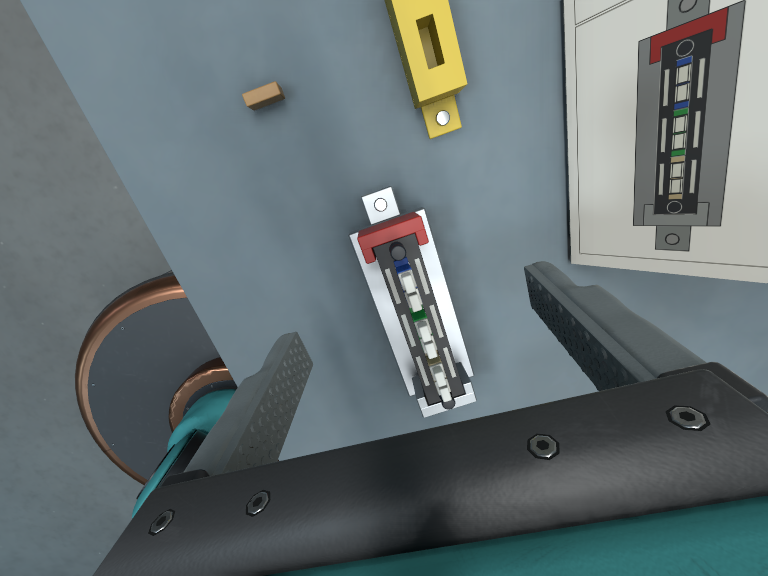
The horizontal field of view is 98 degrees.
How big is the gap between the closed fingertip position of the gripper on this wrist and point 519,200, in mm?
161

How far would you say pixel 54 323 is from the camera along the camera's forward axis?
1.10 metres

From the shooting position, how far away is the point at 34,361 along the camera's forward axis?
3.725 ft

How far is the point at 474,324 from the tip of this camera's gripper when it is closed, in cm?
15.1

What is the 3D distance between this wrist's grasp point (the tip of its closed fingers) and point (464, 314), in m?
0.14

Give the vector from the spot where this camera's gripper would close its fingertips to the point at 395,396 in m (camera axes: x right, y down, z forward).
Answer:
(-0.001, 0.085, 0.153)

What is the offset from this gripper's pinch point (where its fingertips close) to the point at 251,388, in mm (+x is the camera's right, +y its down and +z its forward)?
(-60, 22, -31)

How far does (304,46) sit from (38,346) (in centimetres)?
146.8

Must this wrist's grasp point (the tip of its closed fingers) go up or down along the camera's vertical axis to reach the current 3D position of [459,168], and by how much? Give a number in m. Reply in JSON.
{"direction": "up", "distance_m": 0.102}

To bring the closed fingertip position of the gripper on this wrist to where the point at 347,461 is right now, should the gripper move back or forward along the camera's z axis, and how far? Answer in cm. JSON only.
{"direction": "back", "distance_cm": 8.9}

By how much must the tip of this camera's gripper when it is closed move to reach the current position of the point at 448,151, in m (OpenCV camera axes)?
(0.035, -0.113, 0.092)

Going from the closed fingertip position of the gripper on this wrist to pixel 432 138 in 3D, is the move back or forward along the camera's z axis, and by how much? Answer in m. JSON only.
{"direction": "forward", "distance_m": 0.088}

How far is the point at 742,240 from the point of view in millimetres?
182

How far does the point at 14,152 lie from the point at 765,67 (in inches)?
58.13

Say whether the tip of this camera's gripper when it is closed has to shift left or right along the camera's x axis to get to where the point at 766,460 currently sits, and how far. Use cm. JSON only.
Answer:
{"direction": "right", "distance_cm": 3.6}

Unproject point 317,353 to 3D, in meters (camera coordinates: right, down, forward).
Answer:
(-0.057, 0.056, 0.288)

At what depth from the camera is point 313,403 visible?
0.993ft

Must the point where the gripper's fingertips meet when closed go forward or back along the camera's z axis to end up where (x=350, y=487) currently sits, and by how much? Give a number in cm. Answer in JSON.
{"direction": "back", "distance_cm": 9.4}

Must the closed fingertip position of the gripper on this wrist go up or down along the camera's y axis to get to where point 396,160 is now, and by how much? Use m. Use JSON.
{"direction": "up", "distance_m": 0.107}

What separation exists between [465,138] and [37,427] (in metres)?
1.75
